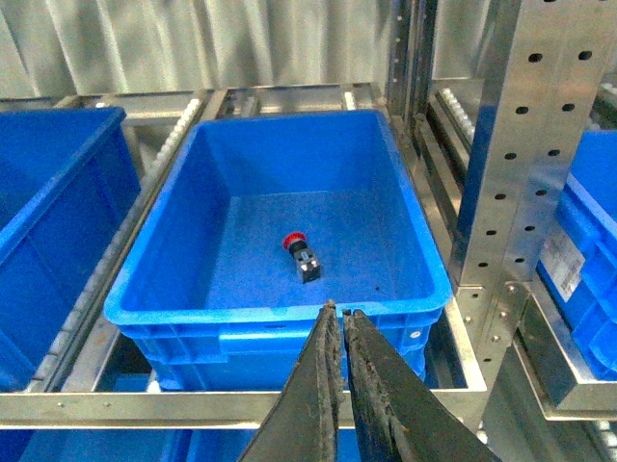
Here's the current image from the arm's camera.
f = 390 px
[request] Camera distance of the point at [37, 360]?
(a) 23.3 centimeters
(b) 48.3 centimeters
[reply] b
[request] Given 40 centimeters, is the point at [542, 31] nearer the camera than that?
(a) No
(b) Yes
[reply] b
[request] I'd like the distance from the camera to the point at [221, 407].
(a) 83.2 centimeters
(b) 160.1 centimeters
(c) 43.3 centimeters
(d) 22.5 centimeters
[reply] c
